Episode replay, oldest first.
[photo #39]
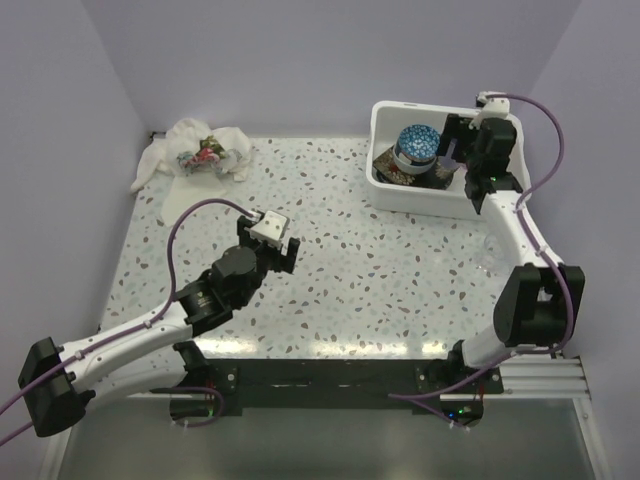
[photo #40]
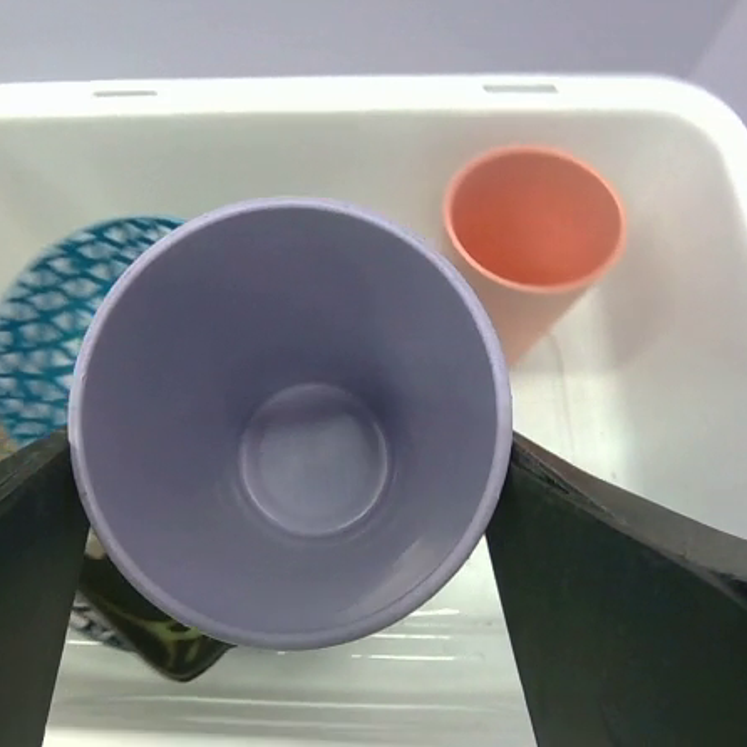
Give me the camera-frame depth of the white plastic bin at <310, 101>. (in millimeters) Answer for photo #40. About 341 millimeters.
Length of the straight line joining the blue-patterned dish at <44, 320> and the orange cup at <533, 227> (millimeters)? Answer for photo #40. About 264 millimeters apart.
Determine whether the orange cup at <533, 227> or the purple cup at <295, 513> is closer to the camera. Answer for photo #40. It's the purple cup.
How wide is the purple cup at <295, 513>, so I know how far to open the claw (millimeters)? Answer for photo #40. About 84 millimeters.
